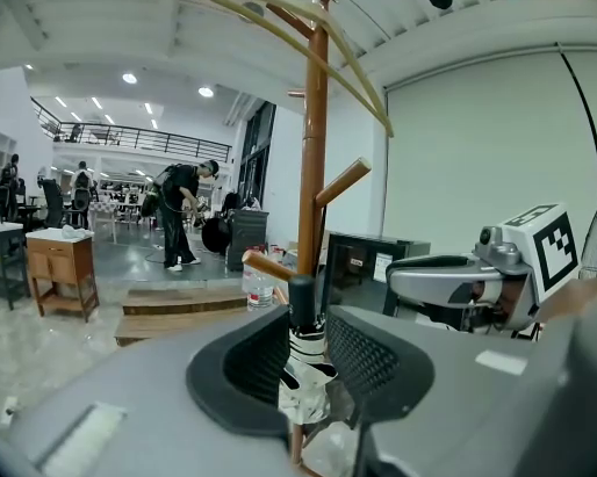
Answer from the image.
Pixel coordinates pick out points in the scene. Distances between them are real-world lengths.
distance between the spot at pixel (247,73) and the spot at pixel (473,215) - 2.7 m.
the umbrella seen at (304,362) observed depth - 0.2 m.
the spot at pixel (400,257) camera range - 0.6 m.
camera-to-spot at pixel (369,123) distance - 1.3 m.
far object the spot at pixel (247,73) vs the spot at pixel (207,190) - The spot at pixel (207,190).
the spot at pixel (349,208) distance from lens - 1.6 m.
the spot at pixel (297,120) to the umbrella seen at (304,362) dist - 2.9 m.
